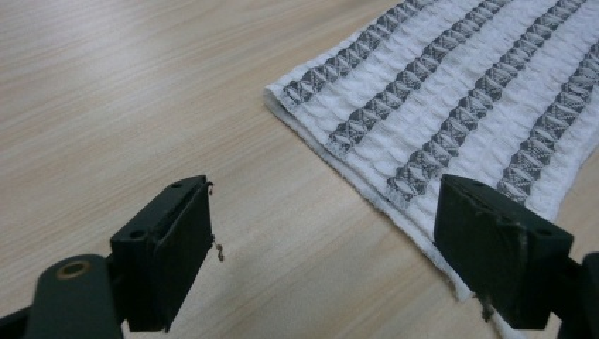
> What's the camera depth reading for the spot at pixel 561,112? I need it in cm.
The depth is 16.5 centimeters.
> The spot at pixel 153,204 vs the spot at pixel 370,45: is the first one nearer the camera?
yes
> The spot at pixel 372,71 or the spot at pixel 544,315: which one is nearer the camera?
I'd say the spot at pixel 544,315.
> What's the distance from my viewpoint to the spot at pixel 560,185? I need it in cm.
14.3 centimeters, roughly.
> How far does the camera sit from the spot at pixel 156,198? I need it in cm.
It's 8.1 centimeters away.
